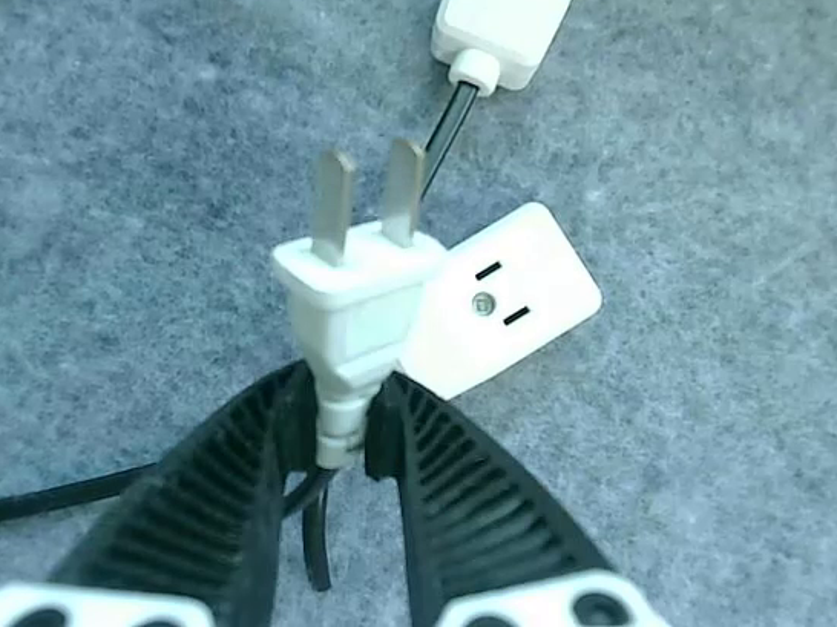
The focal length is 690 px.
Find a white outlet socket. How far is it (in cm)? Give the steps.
Location: (503, 299)
Edge pixels: (451, 250), (519, 359)
Size in the image = √((519 − 451)² + (359 − 250)²) = 128 px
True size ≈ 2.8 cm
Distance from the camera = focal length × true size ÷ size in the image = 690 × 2.8 ÷ 128 = 15.1 cm
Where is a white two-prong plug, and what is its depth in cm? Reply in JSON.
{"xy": [354, 293], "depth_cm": 9.8}
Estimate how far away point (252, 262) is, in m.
0.17
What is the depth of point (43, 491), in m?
0.16
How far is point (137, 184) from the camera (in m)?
0.17
